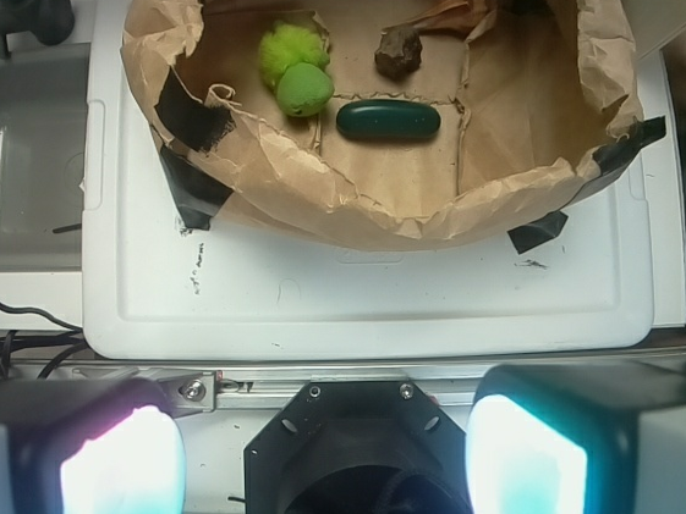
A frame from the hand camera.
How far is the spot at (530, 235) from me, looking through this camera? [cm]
31 cm, roughly.
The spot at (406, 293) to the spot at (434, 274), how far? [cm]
I'd say 3 cm.
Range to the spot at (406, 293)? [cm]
I'd estimate 31 cm.
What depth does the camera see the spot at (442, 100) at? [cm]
32 cm from the camera.
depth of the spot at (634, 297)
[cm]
Close to 32 cm.
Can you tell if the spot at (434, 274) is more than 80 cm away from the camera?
no
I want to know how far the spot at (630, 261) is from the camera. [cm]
33 cm from the camera.
